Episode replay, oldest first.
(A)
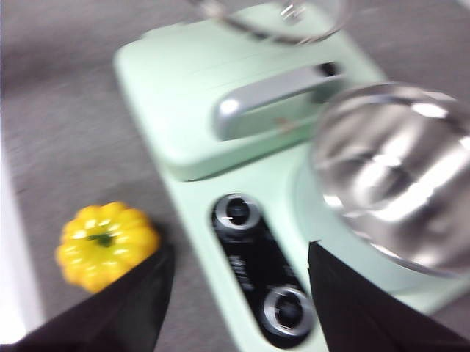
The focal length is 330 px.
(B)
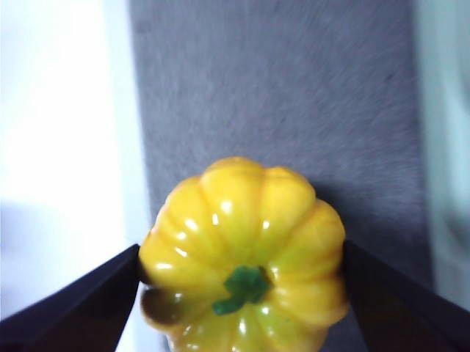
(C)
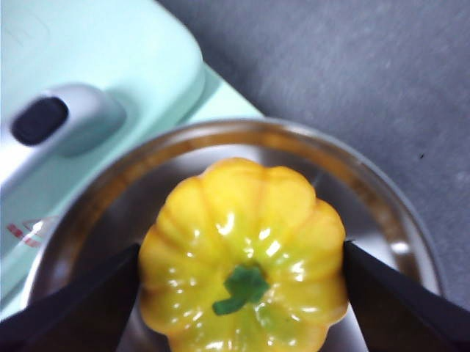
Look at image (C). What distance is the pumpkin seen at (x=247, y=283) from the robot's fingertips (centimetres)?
1.7 cm
